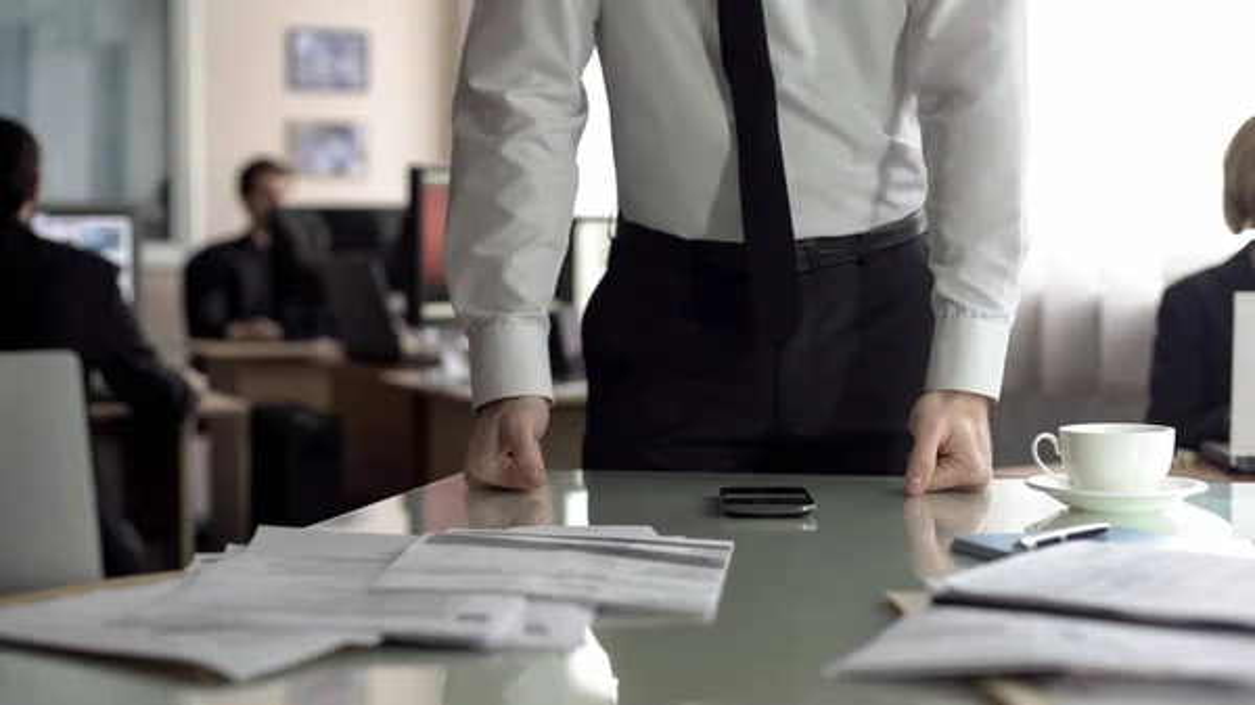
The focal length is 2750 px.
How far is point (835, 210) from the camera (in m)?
2.68
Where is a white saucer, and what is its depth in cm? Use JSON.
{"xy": [1120, 498], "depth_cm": 233.5}
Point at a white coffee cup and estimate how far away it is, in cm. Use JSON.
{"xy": [1111, 455], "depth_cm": 236.3}
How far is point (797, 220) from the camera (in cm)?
266.0
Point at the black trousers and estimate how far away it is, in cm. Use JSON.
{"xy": [743, 375], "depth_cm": 261.0}
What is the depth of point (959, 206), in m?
2.60
